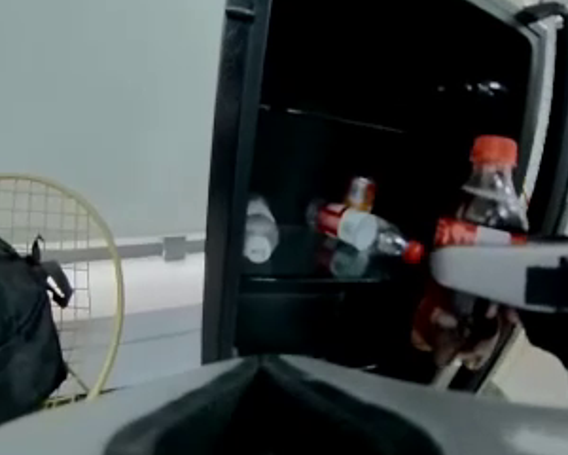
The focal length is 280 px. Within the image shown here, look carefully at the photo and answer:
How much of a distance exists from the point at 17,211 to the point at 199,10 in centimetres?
73.1

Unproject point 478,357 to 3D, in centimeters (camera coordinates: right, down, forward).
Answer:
(14.3, 9.5, 18.2)

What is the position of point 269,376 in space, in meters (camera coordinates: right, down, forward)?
(-0.004, 0.054, 0.097)

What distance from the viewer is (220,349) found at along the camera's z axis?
28.7cm

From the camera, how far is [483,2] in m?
0.226

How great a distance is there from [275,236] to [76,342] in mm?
567

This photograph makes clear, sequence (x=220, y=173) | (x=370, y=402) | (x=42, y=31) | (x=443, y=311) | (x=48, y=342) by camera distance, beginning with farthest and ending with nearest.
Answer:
(x=42, y=31)
(x=48, y=342)
(x=220, y=173)
(x=443, y=311)
(x=370, y=402)

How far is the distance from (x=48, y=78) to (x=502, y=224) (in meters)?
0.886

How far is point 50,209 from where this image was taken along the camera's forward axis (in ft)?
1.956

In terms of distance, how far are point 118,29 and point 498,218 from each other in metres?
0.850

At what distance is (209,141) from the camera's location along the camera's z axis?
80.3 cm

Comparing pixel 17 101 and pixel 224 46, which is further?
pixel 17 101

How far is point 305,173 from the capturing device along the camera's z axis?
1.811 ft

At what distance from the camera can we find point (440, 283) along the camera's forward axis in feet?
0.572

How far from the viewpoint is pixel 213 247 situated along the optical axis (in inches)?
9.81

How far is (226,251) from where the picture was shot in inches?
9.89

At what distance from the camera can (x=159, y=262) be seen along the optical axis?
81.7 cm

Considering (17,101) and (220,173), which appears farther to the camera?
(17,101)

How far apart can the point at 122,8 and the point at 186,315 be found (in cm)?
81.5

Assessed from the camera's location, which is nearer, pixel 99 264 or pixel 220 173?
pixel 220 173

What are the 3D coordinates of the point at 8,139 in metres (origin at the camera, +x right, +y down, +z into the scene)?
(-0.693, -0.220, 0.509)

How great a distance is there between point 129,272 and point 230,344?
588mm

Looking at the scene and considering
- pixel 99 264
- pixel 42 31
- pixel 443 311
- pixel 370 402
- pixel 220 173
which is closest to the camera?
pixel 370 402
